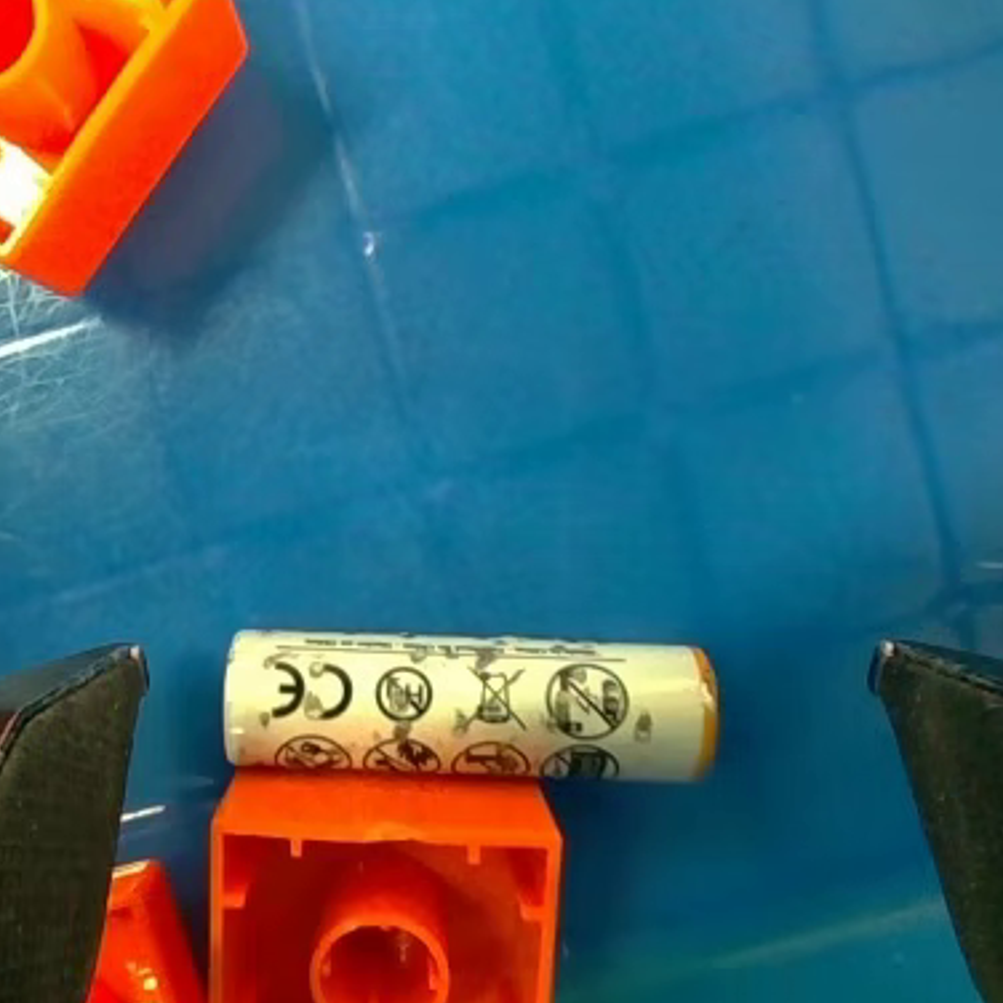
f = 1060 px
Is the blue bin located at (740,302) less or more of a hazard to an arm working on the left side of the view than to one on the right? Less
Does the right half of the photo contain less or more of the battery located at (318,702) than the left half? Less
